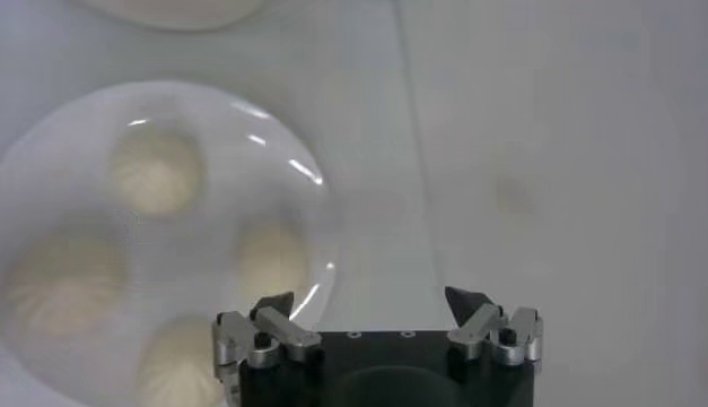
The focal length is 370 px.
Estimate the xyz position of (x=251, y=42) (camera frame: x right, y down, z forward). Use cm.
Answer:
(-12.3, -19.1, 44.6)

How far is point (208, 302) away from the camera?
37.5 cm

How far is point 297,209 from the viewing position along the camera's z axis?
1.419 feet

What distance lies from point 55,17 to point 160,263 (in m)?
0.25

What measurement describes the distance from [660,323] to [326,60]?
0.45m

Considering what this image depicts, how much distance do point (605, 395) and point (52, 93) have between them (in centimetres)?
59.7

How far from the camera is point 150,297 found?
35.1 centimetres

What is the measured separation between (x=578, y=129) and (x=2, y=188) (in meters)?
0.51

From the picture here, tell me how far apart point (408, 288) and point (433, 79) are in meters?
0.29

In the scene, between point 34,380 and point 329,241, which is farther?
point 329,241

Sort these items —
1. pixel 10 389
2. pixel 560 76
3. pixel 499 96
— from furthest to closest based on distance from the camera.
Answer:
pixel 499 96 → pixel 560 76 → pixel 10 389

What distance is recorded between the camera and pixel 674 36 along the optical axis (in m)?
0.29

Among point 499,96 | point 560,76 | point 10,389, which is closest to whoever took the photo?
point 10,389

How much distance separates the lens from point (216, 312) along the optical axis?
1.236 feet

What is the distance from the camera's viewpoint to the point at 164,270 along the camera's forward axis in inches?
14.19

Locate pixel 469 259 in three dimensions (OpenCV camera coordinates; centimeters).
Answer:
(15.2, 7.4, 48.9)

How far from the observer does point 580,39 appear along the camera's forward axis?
0.35 meters

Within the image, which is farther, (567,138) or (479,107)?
(479,107)

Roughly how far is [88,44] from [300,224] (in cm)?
27.6

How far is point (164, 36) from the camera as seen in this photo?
1.308ft

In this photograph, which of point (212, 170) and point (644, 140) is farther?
point (212, 170)

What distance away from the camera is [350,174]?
48.2 centimetres

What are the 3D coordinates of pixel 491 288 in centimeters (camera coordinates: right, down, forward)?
(17.1, 10.6, 46.0)
